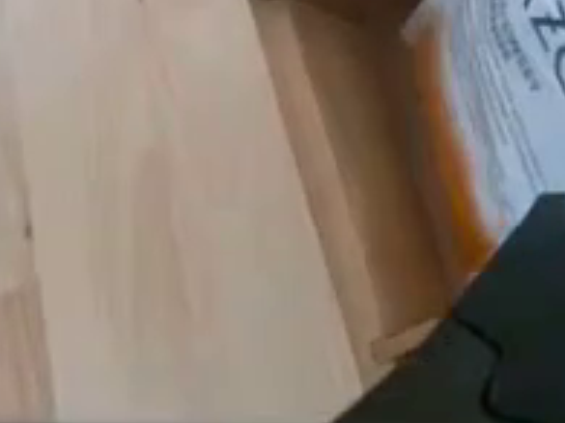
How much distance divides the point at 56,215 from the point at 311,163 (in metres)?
0.120

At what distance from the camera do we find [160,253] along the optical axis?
26.7cm

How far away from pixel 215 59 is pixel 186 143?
2.4cm

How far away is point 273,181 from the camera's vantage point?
24.9 centimetres

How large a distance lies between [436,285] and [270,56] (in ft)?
0.197

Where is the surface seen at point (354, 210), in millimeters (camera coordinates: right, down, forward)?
(15, 0, 187)

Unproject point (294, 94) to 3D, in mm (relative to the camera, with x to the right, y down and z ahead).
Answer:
(3, -24, 190)

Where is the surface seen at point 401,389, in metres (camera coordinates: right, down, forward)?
(0.008, 0.012, 0.065)

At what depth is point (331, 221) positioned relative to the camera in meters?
0.186

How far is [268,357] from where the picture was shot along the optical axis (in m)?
0.248

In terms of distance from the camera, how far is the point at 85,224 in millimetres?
281

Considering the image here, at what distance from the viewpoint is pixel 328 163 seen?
18.7 centimetres

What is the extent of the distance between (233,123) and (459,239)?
7.6cm

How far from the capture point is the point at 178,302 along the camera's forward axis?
263 mm

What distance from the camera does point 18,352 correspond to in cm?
29.1

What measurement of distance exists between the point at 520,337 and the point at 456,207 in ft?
0.463

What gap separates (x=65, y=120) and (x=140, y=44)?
0.032m

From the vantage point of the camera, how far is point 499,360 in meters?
0.067
